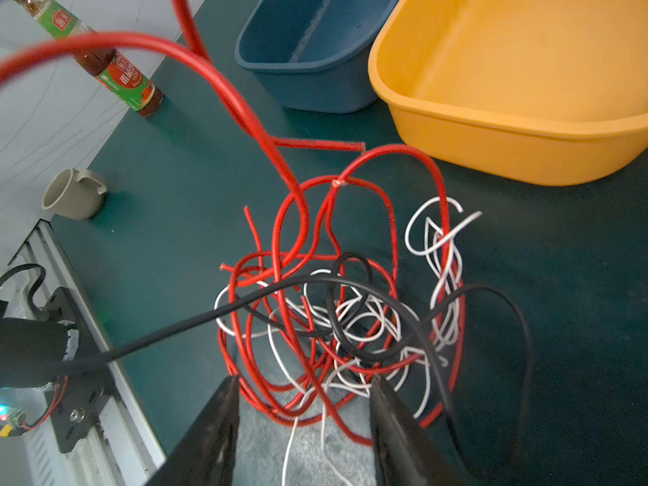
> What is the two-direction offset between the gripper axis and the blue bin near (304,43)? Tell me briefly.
Move 7mm right and 138mm up.
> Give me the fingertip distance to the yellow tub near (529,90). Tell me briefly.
Close to 246mm.
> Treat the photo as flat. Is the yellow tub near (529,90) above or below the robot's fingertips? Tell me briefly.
In the photo, the yellow tub near (529,90) is above the robot's fingertips.
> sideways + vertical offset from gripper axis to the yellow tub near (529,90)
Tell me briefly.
Move the gripper 166mm right and 89mm up.
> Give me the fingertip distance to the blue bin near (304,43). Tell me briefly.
Close to 365mm.
